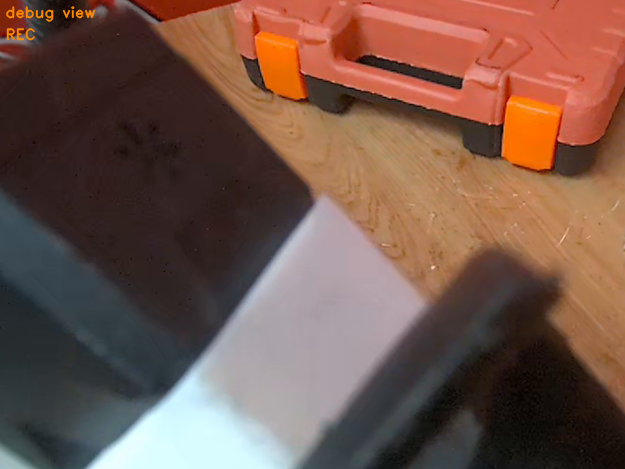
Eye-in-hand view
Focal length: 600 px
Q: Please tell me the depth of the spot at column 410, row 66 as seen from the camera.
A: 44.6 cm
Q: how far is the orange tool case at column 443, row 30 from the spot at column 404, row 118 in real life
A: 6.3 cm
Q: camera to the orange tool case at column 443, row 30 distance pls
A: 42.3 cm
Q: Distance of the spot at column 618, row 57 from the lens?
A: 37.3 cm
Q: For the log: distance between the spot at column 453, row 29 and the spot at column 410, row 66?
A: 3.9 cm
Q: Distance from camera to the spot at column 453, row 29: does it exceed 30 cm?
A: yes
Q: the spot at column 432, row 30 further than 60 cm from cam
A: no
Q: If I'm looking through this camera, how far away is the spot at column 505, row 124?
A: 38.2 cm
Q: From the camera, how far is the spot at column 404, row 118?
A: 45.7 cm
